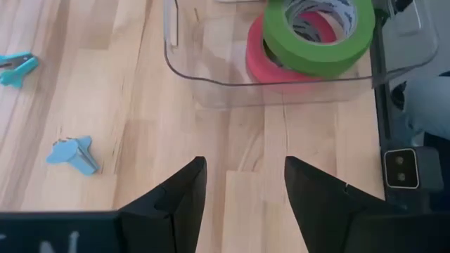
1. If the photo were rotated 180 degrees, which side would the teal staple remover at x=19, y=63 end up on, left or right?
right
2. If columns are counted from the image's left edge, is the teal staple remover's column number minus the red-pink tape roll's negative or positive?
negative
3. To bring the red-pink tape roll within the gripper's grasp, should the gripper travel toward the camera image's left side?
no
